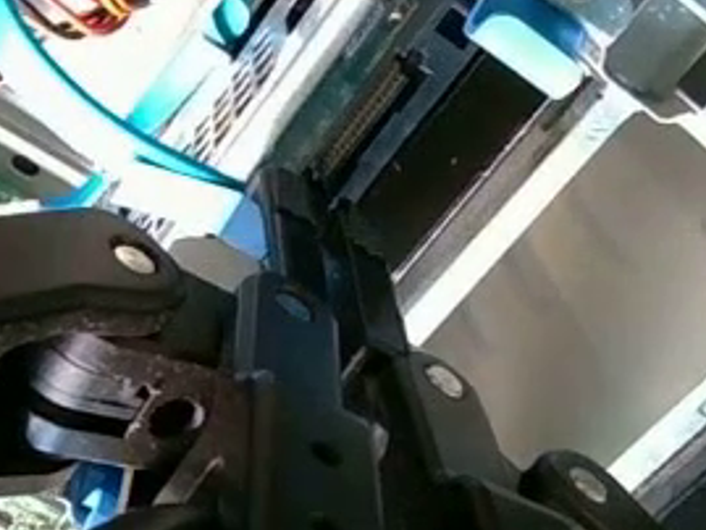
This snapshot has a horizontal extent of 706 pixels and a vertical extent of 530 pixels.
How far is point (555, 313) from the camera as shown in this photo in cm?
25.3

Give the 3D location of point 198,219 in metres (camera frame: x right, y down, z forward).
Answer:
(-0.023, -0.007, 0.154)

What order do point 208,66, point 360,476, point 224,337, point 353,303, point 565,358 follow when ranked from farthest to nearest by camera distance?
point 565,358 > point 208,66 > point 353,303 > point 224,337 > point 360,476

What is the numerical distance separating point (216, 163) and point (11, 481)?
74mm

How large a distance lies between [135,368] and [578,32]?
0.258ft

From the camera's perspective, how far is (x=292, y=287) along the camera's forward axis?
124 mm

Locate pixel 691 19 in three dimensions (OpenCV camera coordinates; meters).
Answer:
(0.047, -0.035, 0.154)

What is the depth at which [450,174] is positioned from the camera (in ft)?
0.528

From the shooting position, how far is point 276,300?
0.389 feet

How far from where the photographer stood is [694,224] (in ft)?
0.708

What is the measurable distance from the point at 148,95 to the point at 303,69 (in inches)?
3.13

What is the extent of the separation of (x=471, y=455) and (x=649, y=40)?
0.072 meters

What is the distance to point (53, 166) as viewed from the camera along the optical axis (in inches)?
11.96

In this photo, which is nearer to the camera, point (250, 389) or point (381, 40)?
point (250, 389)

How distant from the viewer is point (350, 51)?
0.155 meters

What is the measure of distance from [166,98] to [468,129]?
0.086 meters

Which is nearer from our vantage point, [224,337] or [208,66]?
[224,337]

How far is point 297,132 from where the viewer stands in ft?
0.524

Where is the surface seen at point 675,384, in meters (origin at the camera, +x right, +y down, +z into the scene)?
(0.055, 0.021, 0.184)

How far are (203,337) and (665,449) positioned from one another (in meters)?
0.091

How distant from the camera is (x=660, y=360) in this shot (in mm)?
197

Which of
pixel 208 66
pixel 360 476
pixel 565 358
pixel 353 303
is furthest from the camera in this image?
pixel 565 358

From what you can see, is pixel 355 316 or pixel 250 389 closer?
pixel 250 389
